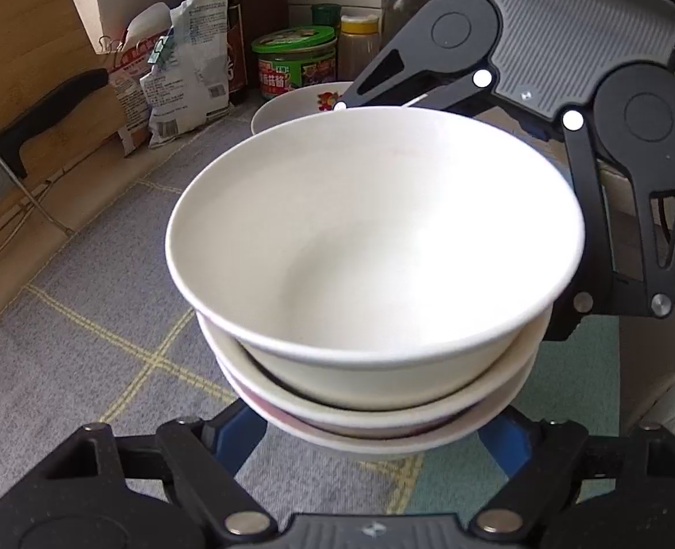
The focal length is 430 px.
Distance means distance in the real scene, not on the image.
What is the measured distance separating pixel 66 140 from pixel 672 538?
1.419 ft

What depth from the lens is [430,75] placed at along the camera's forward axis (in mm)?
157

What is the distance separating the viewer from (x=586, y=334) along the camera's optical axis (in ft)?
0.766

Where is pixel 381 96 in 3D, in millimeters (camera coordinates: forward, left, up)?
(171, -18, 76)

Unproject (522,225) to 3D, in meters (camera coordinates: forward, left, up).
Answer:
(0.118, -0.054, 0.015)

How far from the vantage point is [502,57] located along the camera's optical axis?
0.448 feet

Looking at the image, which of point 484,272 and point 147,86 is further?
point 147,86

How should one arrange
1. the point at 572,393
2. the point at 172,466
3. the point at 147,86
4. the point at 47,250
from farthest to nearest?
1. the point at 147,86
2. the point at 47,250
3. the point at 572,393
4. the point at 172,466

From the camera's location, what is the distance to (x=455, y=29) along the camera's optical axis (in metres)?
0.147

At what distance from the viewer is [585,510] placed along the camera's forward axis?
0.052 metres

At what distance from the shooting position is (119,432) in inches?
7.70

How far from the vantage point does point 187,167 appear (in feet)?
1.283

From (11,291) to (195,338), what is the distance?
0.624 feet

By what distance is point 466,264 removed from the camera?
0.138 meters

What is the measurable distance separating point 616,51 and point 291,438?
0.703 ft

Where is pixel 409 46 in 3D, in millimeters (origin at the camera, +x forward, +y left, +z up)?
(160, -28, 96)

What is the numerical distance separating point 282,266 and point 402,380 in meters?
0.073

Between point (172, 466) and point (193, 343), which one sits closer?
point (172, 466)

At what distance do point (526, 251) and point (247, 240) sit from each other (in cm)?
8.5

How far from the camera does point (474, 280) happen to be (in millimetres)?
134

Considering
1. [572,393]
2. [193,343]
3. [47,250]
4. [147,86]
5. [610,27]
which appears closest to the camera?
[610,27]

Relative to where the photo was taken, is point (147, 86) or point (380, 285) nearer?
point (380, 285)

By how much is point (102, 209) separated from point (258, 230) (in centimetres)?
29.2
